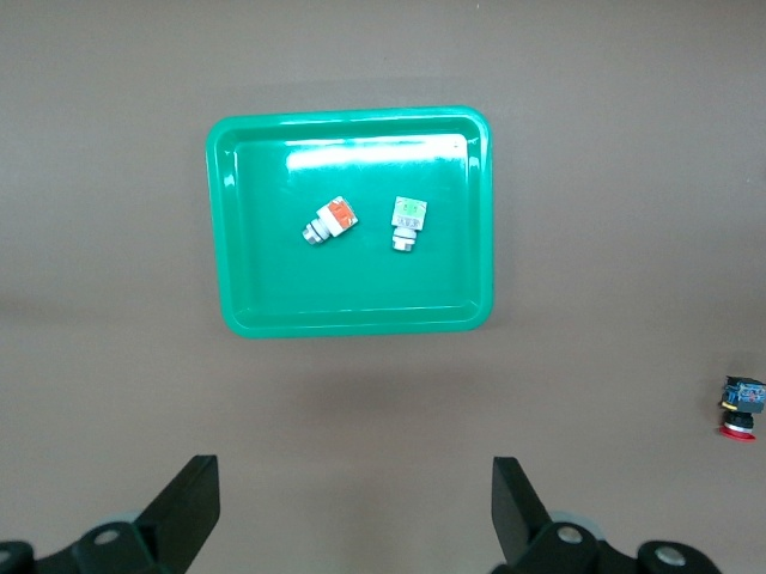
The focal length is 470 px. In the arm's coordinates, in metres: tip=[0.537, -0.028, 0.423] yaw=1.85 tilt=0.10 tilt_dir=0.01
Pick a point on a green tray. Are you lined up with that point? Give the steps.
Green tray: at (359, 306)
Going straight down, the gripper lands at: (387, 278)
Offset right in the image ≈ -0.036 m
Offset up in the image ≈ -0.035 m
Image right, in the arm's axes = (cos(yaw), sin(yaw)) = (cos(1.85), sin(1.85)) = (-0.276, 0.961)
Image up, in the arm's axes = (-sin(yaw), cos(yaw)) = (-0.961, -0.276)
Move = offset right × image right + offset up × image up = -0.036 × (-0.276, 0.961) + (-0.035) × (-0.961, -0.276) = (0.044, -0.025) m
Target = tip + move = (0.537, -0.028) + (0.044, -0.025) = (0.581, -0.053) m
Distance to move = √(0.044² + (-0.025)²) = 0.051 m
Lined up (within 0.02 m)? 0.051 ≥ 0.02, so no
